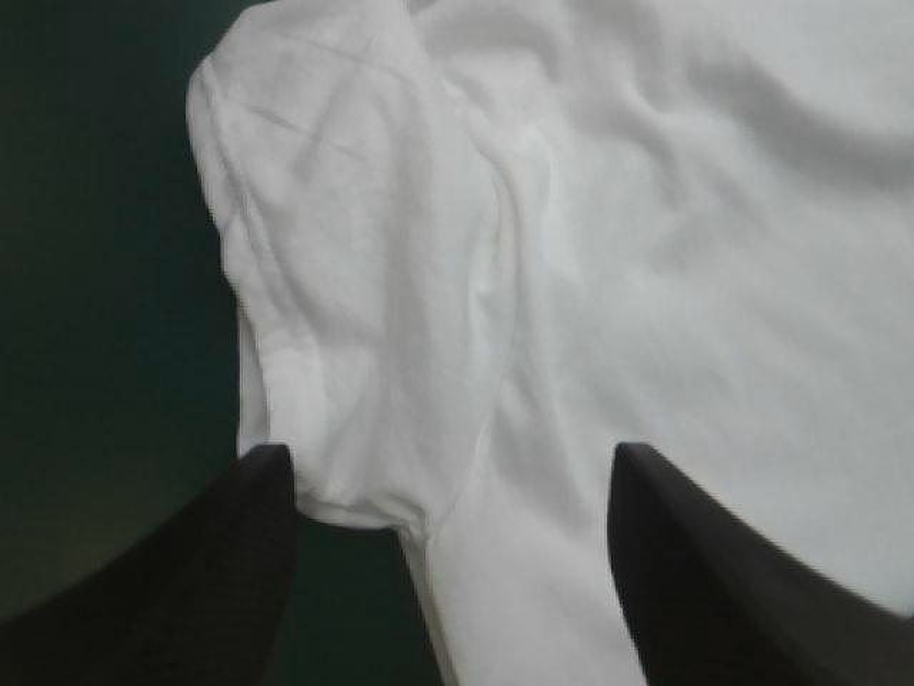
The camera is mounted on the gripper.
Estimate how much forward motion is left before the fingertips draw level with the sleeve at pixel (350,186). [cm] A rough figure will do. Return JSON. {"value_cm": 12}
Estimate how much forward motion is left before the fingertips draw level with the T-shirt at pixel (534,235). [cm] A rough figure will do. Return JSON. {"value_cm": 13}
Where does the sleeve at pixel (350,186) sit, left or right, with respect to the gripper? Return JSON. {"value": "left"}
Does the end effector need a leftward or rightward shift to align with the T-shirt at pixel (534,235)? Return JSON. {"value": "right"}
